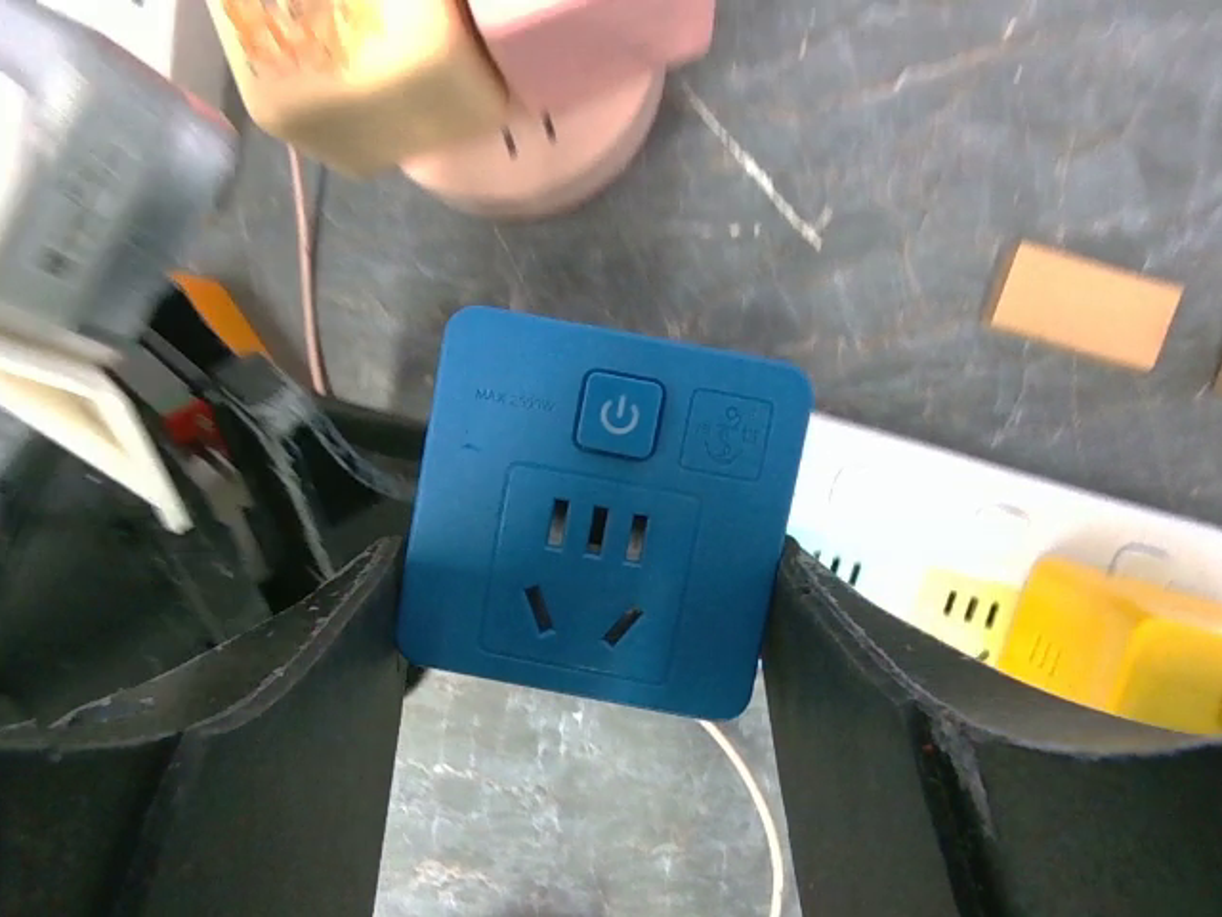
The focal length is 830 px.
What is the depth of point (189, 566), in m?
0.148
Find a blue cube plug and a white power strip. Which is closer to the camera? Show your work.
Blue cube plug: pixel (615, 440), depth ≈ 12.4 cm
White power strip: pixel (907, 511), depth ≈ 24.4 cm
Comparison: 12.4 < 24.4
Closer to the camera: blue cube plug
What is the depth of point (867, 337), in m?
0.269
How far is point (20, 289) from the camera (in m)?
0.115
